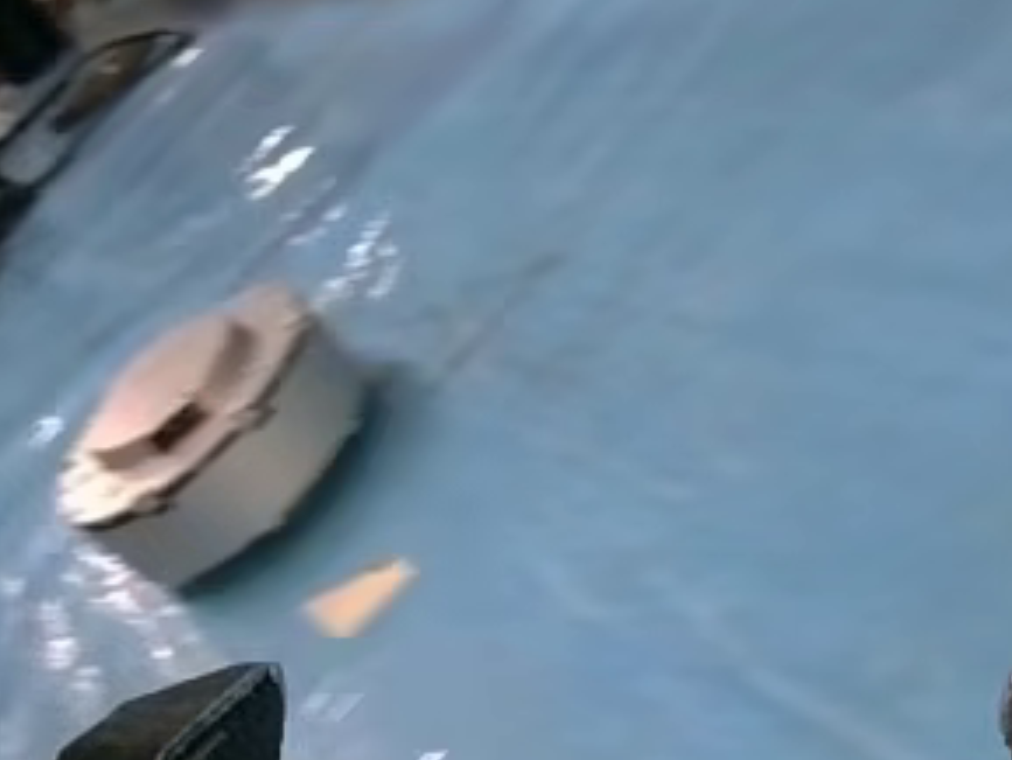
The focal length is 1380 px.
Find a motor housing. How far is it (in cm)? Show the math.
Position in the image: (215, 443)
Edges: (114, 551), (314, 317)
Apparent size = sqrt((314 - 114)^2 + (551 - 317)^2) = 308 px
Real size ≈ 7.8 cm
Distance = focal length * real size / apparent size = 1380 * 7.8 / 308 = 34.9 cm
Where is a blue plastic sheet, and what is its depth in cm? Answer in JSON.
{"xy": [856, 411], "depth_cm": 25.5}
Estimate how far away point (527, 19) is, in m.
0.51
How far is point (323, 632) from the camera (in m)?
0.32
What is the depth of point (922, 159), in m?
0.29
